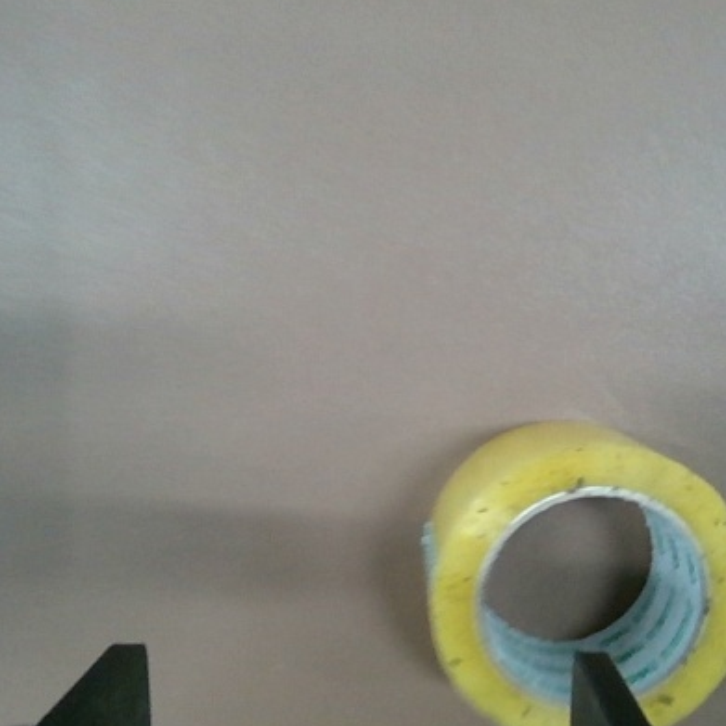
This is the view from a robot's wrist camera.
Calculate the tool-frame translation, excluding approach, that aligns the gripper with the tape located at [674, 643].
right by 10.6 centimetres and down by 2.7 centimetres
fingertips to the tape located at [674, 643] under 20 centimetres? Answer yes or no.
yes
